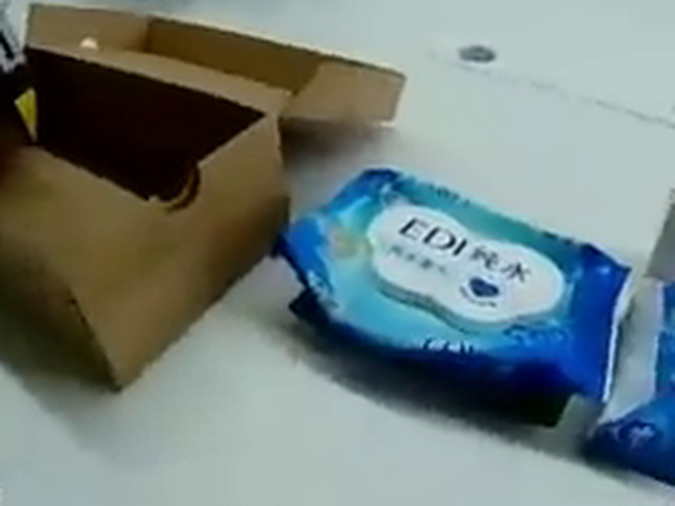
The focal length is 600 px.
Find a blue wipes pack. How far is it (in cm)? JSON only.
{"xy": [424, 278], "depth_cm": 29.6}
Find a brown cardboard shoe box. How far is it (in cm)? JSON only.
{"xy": [30, 215], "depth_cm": 41.5}
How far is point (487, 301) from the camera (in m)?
0.285
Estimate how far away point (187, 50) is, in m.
0.556
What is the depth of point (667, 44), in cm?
61.0
